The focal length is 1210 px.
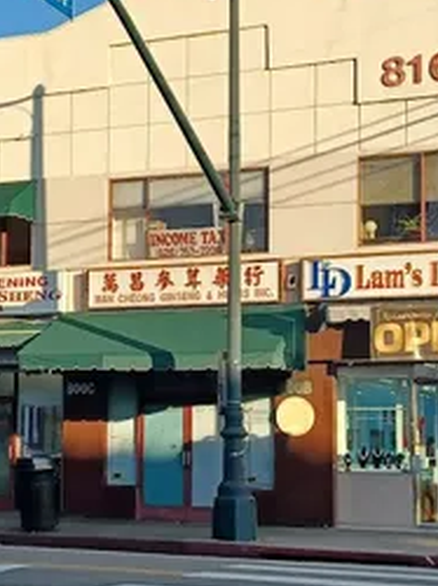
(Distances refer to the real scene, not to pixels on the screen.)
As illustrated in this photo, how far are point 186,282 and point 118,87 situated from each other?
3824 millimetres

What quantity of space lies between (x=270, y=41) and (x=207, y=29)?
1.13 metres

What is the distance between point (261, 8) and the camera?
2119 centimetres

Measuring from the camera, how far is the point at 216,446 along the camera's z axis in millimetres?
20793

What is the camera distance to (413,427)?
19.9 m

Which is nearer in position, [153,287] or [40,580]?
[40,580]

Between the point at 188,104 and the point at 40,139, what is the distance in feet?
9.31

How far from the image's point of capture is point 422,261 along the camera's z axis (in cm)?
1966

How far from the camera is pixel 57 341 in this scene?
20151mm

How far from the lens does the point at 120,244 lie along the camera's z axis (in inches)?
849

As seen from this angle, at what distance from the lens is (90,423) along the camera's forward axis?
2110cm

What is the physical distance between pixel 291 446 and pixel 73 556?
279 inches

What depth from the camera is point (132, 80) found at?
2169 centimetres

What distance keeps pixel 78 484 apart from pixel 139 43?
893 cm

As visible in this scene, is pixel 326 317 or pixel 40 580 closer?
pixel 40 580

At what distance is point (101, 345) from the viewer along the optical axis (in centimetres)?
1970

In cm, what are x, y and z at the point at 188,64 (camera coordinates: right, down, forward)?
(-54, -397, 2132)

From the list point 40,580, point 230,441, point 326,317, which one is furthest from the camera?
point 326,317

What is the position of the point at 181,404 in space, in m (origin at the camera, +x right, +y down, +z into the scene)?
(-0.65, 1.92, 20.90)

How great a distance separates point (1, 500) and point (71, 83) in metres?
7.76

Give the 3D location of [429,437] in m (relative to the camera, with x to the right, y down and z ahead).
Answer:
(3.40, 2.34, 19.92)

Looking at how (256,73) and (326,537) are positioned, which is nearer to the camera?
(326,537)

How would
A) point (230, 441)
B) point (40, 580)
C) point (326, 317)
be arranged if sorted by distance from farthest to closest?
point (326, 317), point (230, 441), point (40, 580)
